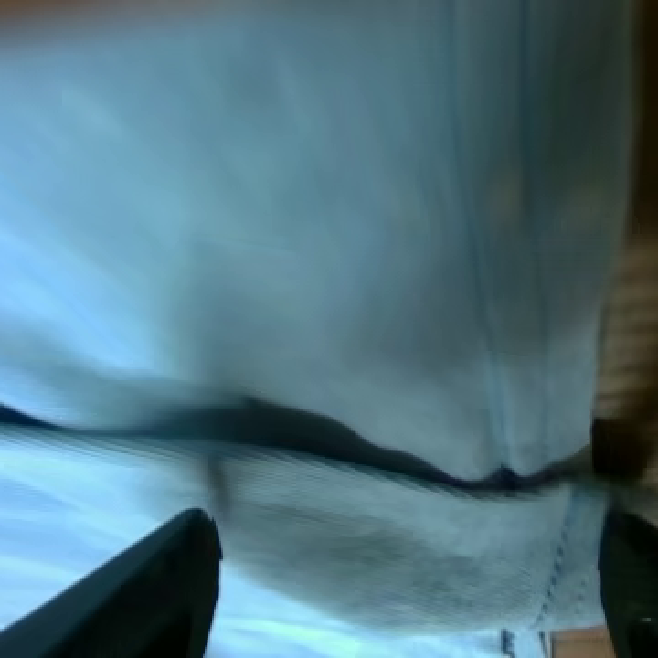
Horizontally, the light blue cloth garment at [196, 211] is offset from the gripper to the left.
